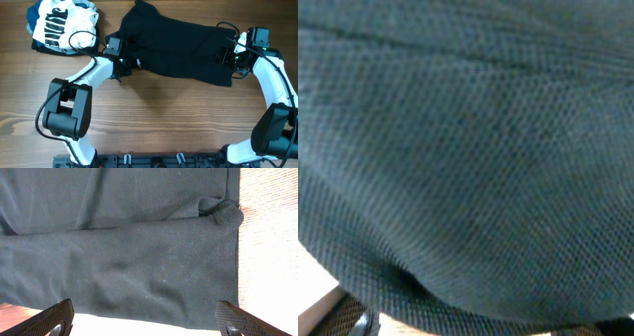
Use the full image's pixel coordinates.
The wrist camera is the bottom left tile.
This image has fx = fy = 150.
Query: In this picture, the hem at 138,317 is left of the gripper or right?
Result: left
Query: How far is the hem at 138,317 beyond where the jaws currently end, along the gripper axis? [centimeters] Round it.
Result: 8 centimeters
